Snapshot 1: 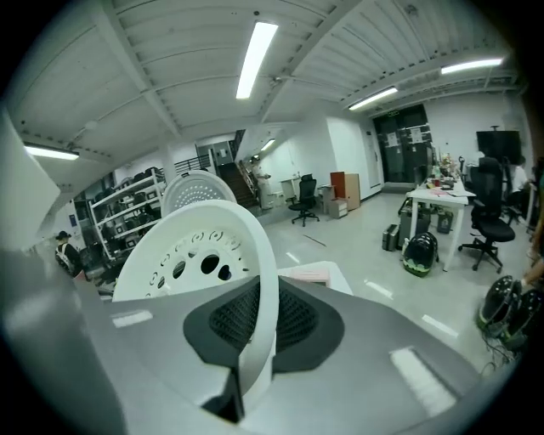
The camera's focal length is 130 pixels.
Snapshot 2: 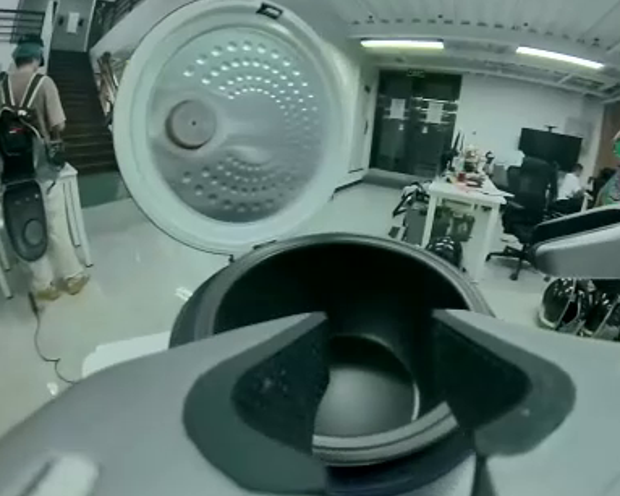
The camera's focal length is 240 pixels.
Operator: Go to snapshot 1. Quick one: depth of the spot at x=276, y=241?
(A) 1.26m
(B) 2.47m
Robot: (B) 2.47m
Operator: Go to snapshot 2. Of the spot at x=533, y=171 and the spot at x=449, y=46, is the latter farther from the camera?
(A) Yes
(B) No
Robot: (A) Yes
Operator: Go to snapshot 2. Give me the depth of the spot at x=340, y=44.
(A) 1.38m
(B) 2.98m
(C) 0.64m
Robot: (B) 2.98m
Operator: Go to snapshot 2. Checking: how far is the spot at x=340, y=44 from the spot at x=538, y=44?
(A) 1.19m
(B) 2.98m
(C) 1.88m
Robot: (B) 2.98m
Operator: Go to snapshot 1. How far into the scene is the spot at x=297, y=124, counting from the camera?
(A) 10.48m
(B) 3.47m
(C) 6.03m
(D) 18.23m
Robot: (B) 3.47m
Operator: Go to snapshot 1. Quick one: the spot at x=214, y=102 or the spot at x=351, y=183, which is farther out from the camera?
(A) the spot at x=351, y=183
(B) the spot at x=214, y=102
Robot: (A) the spot at x=351, y=183
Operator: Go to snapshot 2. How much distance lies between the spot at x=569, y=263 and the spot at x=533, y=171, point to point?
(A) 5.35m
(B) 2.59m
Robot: (B) 2.59m
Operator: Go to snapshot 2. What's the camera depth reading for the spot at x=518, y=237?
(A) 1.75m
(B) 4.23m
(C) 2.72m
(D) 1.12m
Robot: (A) 1.75m
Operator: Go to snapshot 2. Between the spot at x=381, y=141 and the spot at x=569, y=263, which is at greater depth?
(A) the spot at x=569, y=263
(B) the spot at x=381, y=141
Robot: (B) the spot at x=381, y=141
